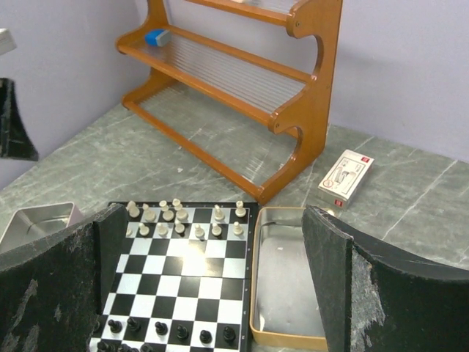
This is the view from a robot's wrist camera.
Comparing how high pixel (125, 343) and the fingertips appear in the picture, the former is lower.
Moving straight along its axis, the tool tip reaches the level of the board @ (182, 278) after 10.6 centimetres.
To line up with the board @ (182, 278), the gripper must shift left.
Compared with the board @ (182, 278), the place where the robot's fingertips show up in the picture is higher.
